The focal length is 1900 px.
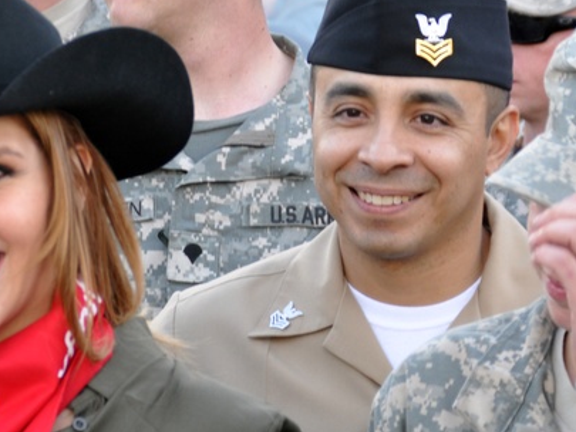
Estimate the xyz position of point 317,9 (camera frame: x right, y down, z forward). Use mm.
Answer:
(116, -803, 7372)

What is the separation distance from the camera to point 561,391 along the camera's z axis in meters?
3.21

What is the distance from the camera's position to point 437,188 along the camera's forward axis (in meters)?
3.99

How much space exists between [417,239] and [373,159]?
191 mm

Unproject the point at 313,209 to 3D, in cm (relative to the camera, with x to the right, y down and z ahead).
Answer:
(6, -2, 465)

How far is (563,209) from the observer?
2.96 meters

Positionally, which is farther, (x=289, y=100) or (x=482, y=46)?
(x=289, y=100)

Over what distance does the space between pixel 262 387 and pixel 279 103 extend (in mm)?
1039

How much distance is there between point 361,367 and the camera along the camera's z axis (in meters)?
3.90

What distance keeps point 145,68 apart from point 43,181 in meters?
0.26

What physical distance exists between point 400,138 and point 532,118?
54.8 inches

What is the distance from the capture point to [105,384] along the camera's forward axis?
3188 mm

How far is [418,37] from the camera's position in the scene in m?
3.97

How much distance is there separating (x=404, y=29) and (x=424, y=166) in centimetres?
29

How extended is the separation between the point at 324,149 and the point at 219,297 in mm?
387

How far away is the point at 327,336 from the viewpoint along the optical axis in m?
3.92

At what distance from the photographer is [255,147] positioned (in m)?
4.63

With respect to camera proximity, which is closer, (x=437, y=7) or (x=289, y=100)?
(x=437, y=7)

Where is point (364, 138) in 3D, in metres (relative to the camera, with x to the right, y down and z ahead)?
(0.16, -0.16, 3.99)

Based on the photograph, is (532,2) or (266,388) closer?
(266,388)

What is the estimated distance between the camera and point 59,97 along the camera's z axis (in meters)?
3.17
